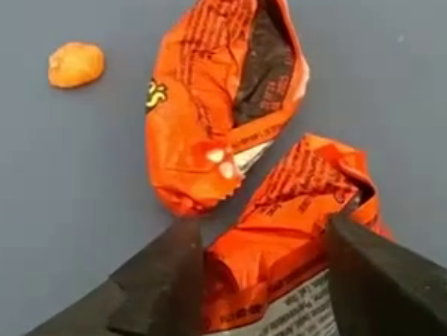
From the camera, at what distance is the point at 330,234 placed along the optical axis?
10.0cm

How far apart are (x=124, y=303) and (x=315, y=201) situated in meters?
0.055

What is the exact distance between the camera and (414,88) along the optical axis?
0.494ft

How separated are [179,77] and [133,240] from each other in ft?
0.138

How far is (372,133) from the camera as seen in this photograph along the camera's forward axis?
0.464 ft

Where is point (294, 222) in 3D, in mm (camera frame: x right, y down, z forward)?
(15, 12, 105)

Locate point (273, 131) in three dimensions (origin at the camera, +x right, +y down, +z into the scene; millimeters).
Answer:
(13, -9, 124)

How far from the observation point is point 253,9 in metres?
0.134

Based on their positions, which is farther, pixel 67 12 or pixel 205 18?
pixel 67 12

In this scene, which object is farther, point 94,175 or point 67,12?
point 67,12

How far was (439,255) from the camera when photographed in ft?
0.407

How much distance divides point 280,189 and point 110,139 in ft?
0.168

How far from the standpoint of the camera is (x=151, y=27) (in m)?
0.156

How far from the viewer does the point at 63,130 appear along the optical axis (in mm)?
135

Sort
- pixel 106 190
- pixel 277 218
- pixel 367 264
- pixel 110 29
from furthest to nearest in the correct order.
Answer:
pixel 110 29
pixel 106 190
pixel 277 218
pixel 367 264

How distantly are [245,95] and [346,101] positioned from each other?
3.7cm

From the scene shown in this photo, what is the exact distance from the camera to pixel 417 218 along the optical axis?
0.128 m

